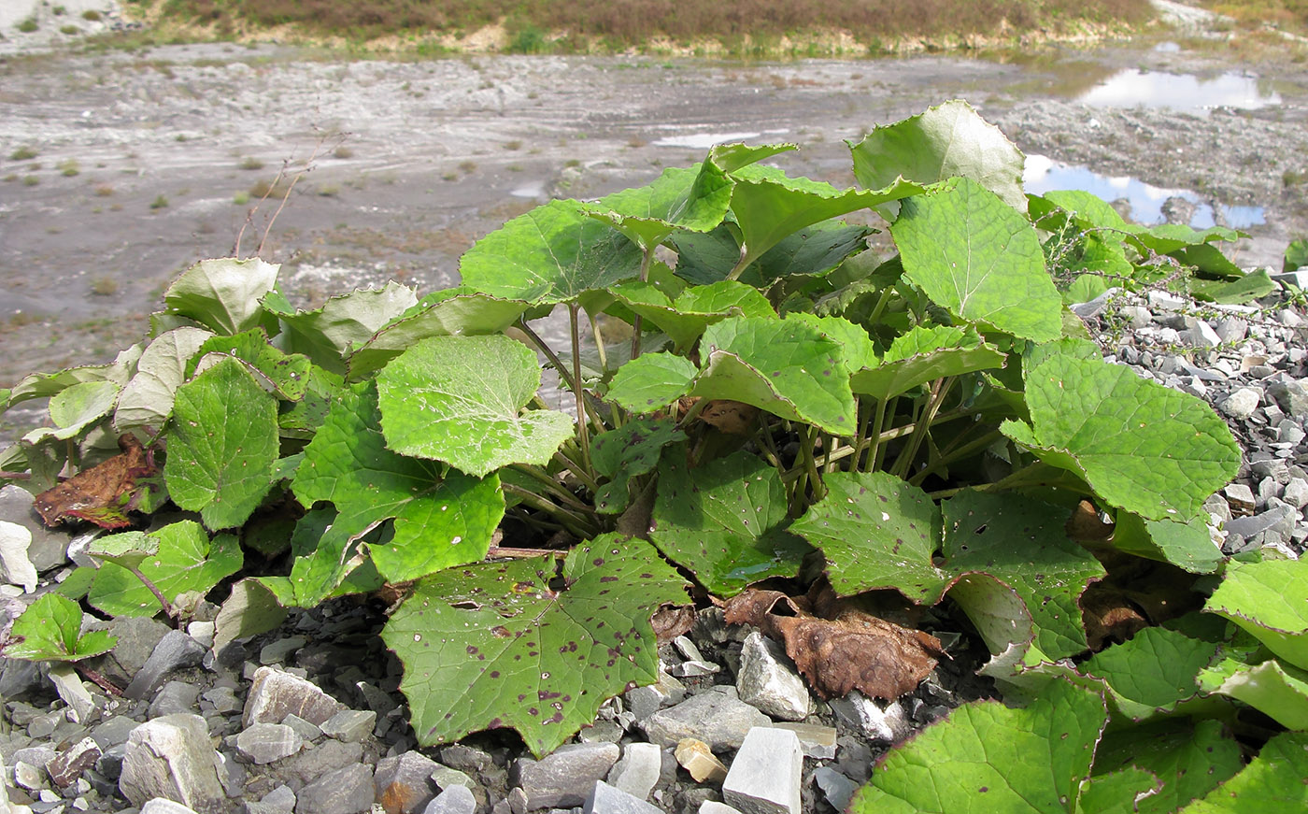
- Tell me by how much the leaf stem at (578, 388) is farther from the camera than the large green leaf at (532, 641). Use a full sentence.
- The distance from the camera to the leaf stem at (578, 388) exceeds that to the large green leaf at (532, 641) by 5.3 inches.
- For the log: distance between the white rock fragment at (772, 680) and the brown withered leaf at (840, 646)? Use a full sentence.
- In the real scene, the white rock fragment at (772, 680) and the brown withered leaf at (840, 646) are separated by 1.9 inches, point to point.
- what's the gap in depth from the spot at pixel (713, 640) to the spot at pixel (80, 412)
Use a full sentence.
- Measured from the camera, the spot at pixel (80, 412) sits behind the spot at pixel (713, 640) by 8.3 inches.
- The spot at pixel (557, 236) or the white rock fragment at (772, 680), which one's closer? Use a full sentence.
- The nearer to the camera, of the white rock fragment at (772, 680) and the spot at pixel (557, 236), is the white rock fragment at (772, 680).
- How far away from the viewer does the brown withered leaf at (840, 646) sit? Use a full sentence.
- The camera is separated from the brown withered leaf at (840, 646) by 26.3 inches.
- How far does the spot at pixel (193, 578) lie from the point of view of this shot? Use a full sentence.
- The camera's distance to the spot at pixel (193, 578) comes out to 31.2 inches.
